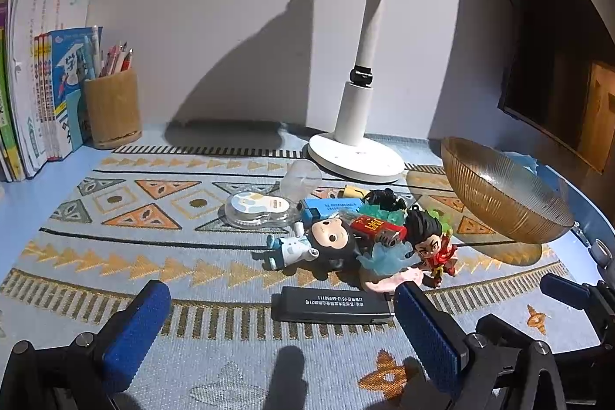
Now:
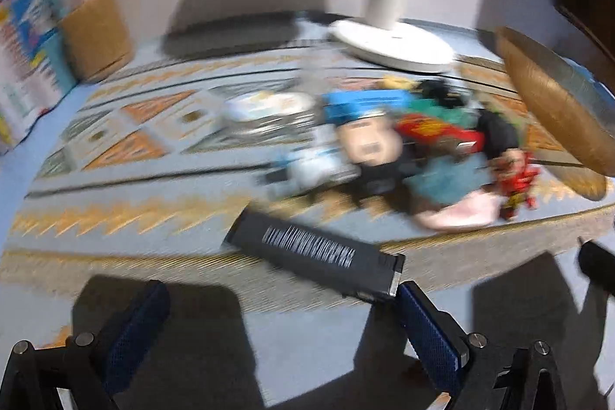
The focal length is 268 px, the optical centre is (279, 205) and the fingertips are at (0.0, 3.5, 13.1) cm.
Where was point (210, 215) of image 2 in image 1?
[220, 276]
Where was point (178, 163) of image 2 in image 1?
[190, 237]
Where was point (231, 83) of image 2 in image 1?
[230, 181]
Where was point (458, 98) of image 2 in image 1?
[402, 202]
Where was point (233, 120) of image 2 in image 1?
[235, 211]
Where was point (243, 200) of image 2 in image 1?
[242, 268]
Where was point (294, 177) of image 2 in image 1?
[277, 256]
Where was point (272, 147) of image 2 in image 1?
[262, 235]
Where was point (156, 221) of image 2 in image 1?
[176, 275]
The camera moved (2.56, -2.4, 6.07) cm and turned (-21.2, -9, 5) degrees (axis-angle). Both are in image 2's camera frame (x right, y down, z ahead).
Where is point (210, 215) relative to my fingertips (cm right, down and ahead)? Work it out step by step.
In image 1: (220, 276)
Lens distortion: small
Corrected for the turn = (220, 276) rotated by (21.2, 9, -5) degrees = (266, 177)
Shift in x = 266 - 210 = 56 px
Pixels from centre = 266 - 279 = -13 px
Depth = (focal length * move right - pixels from centre * move ahead) / shift = (268 * 2.56 - (-13) * 6.07) / 56 = (686.08 - (-78.91)) / 56 = 764.99 / 56 = 13.7 cm
Right of the camera = (x - centre x) * depth / focal length = (210 - 279) * 13.7 / 268 = -3.5 cm
Down from the camera = (y - centre y) * depth / focal length = (215 - 205) * 13.7 / 268 = 0.5 cm
Offset = (right, down, depth) - fingertips = (-3.5, 0.5, 13.7) - (0.0, 3.5, 13.1) = (-3.5, -3.0, 0.6) cm
Would closing now pinch that exact spot? no
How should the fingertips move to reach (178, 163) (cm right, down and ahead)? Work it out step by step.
In image 1: (190, 237)
Lens distortion: small
Corrected for the turn = (190, 237) rotated by (21.2, 9, -5) degrees = (233, 143)
Shift in x = 233 - 178 = 55 px
Pixels from centre = 233 - 279 = -46 px
Depth = (focal length * move right - pixels from centre * move ahead) / shift = (268 * 2.56 - (-46) * 6.07) / 55 = (686.08 - (-279.22)) / 55 = 965.3 / 55 = 17.6 cm
Right of the camera: about -7.0 cm
Down from the camera: about -2.9 cm
Offset = (right, down, depth) - fingertips = (-7.0, -2.9, 17.6) - (0.0, 3.5, 13.1) = (-7.0, -6.4, 4.5) cm
Would closing now pinch that exact spot? no
